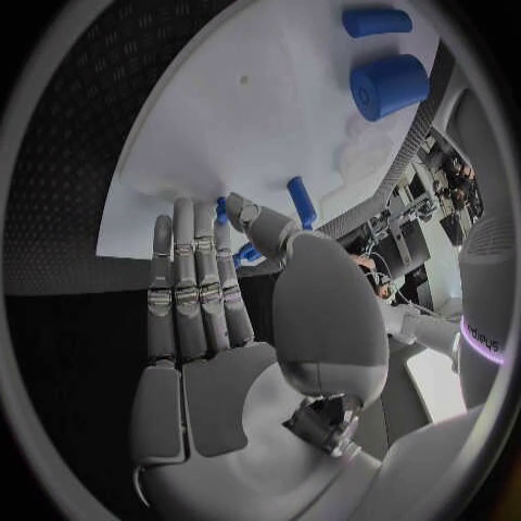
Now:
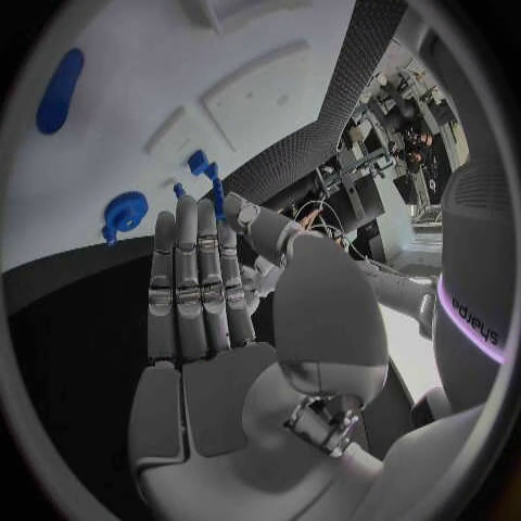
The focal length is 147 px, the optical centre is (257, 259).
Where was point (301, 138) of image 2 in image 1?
[361, 205]
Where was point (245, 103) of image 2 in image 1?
[339, 198]
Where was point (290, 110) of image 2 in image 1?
[359, 195]
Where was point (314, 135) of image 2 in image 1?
[369, 201]
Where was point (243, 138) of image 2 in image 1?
[329, 213]
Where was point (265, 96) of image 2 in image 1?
[349, 193]
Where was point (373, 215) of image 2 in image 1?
[421, 260]
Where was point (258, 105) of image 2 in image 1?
[344, 198]
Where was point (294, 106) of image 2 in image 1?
[362, 193]
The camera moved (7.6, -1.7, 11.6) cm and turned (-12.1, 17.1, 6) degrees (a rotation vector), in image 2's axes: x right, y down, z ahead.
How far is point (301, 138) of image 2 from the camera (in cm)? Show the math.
In image 1: (361, 205)
Lens distortion: too large to triangulate
Depth by eye ~ 27.3 cm
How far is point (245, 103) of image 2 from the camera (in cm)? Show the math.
In image 1: (339, 198)
Lens distortion: too large to triangulate
Depth by eye ~ 12.1 cm
